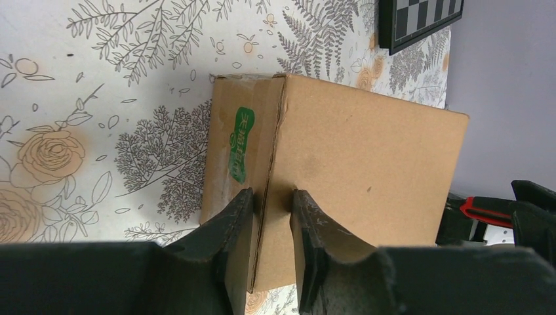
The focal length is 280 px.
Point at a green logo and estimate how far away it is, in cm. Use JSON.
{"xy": [239, 144], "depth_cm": 16.9}
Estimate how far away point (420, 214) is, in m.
0.224
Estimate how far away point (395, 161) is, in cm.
18.8
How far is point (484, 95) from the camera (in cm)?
63.9
